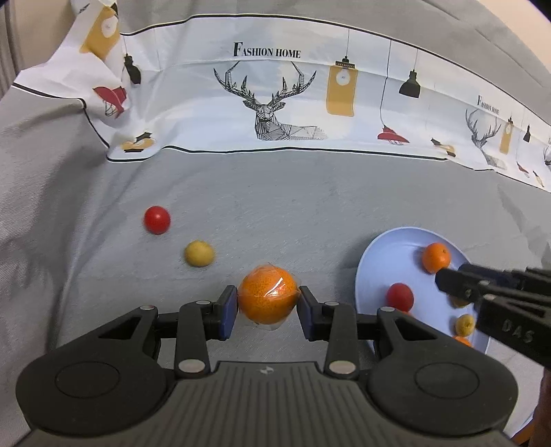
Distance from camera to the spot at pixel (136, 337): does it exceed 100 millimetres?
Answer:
No
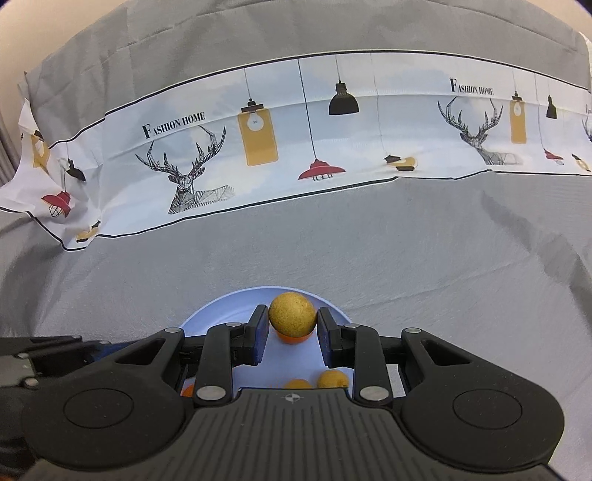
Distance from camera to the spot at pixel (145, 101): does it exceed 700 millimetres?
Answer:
No
